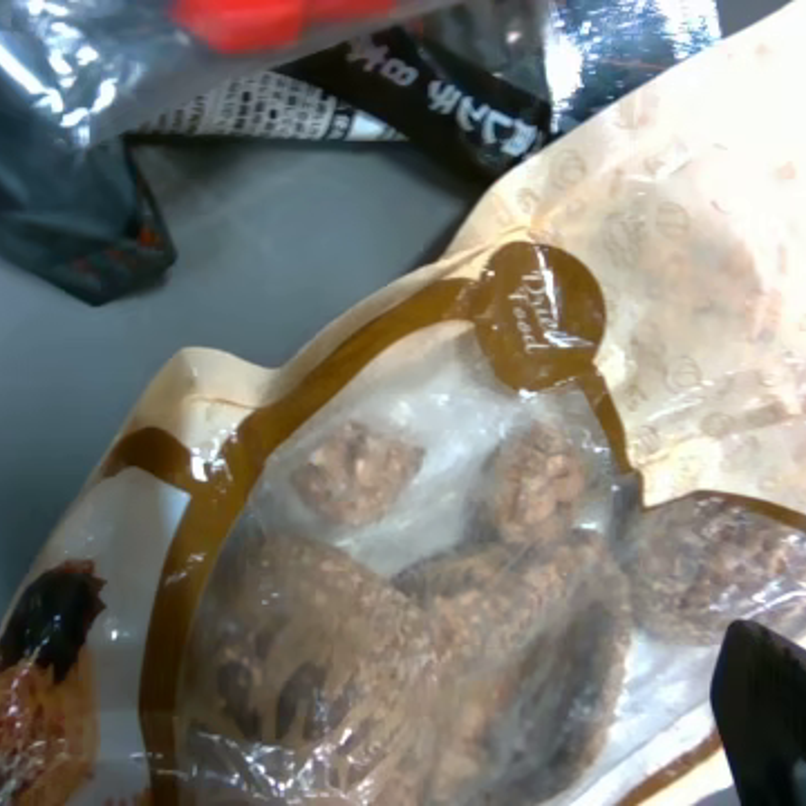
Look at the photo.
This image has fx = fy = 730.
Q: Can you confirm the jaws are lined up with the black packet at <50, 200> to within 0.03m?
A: no
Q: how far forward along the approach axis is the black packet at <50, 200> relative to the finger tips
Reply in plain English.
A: Ignoring sideways offset, the black packet at <50, 200> is ahead of the fingertips along the tool axis by 0.026m.
